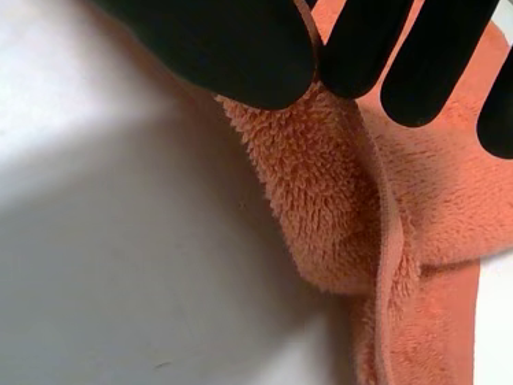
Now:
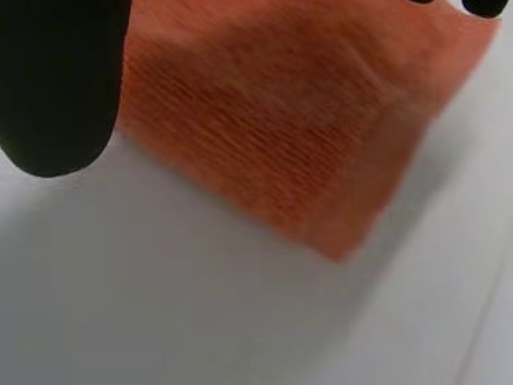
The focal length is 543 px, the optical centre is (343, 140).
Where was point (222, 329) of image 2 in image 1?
out of view
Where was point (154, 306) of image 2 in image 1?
out of view
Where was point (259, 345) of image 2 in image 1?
out of view
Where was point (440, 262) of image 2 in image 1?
out of view
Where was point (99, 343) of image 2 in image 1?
out of view
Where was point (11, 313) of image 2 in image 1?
out of view
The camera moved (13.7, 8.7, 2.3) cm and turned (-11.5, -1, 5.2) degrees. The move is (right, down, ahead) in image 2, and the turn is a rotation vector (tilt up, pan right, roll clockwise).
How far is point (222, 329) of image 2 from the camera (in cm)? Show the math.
Match in image 1: out of view, so can't triangulate
Depth by eye ~ 13.7 cm
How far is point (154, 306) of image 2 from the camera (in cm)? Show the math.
Match in image 1: out of view, so can't triangulate
Depth by eye ~ 13.2 cm
